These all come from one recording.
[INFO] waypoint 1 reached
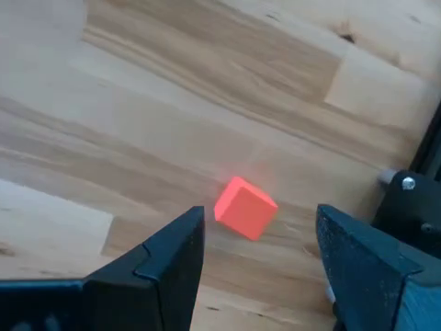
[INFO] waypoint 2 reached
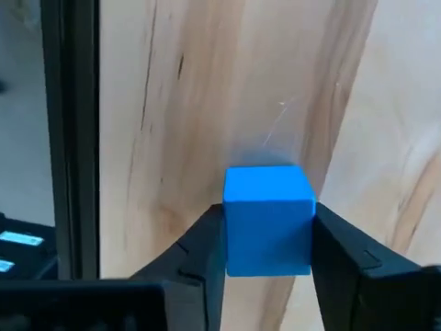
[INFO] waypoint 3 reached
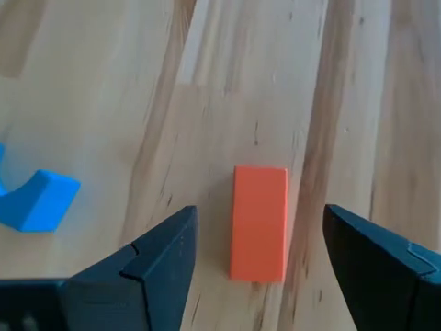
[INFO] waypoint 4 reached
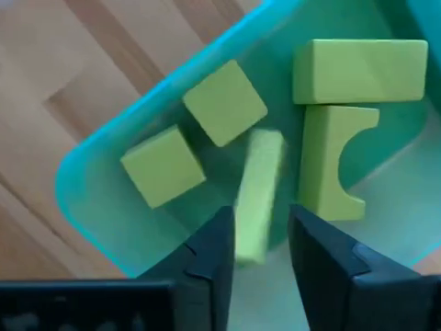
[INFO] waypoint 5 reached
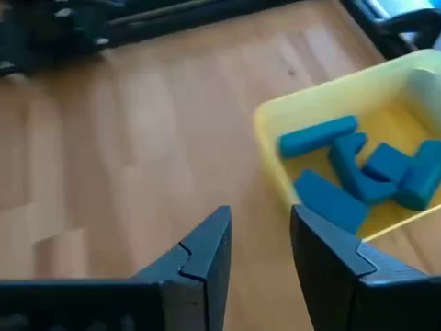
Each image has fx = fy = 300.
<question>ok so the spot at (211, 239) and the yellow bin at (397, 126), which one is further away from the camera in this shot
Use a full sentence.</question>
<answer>For the spot at (211, 239) versus the yellow bin at (397, 126), the deeper object is the yellow bin at (397, 126).</answer>
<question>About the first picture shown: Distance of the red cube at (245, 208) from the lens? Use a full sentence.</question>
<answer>From the lens, the red cube at (245, 208) is about 0.192 m away.</answer>
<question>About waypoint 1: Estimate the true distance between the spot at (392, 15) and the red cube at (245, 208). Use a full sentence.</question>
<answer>The real-world distance between the spot at (392, 15) and the red cube at (245, 208) is approximately 0.180 m.</answer>
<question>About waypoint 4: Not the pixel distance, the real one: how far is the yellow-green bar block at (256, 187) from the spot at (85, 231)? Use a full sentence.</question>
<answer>The yellow-green bar block at (256, 187) and the spot at (85, 231) sit about 0.072 m from each other.</answer>
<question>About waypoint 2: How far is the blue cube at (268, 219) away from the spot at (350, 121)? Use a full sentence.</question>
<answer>distance from the blue cube at (268, 219) to the spot at (350, 121) is roughly 0.052 m</answer>
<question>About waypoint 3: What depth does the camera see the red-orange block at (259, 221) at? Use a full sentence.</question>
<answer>Seen from the camera, the red-orange block at (259, 221) lies at a depth of 0.158 m.</answer>
